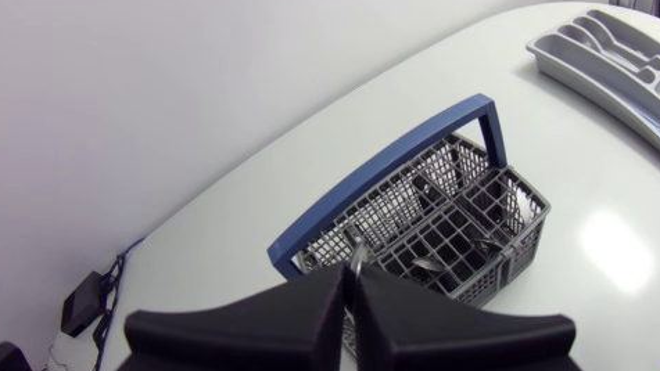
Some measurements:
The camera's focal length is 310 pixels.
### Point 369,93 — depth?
The camera is 25.7 in from point 369,93.

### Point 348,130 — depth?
The camera is 23.7 in from point 348,130.

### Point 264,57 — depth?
The camera is 23.0 in from point 264,57.

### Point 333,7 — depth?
The camera is 22.2 in from point 333,7.

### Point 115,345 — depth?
The camera is 21.2 in from point 115,345.

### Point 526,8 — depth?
The camera is 24.3 in from point 526,8.

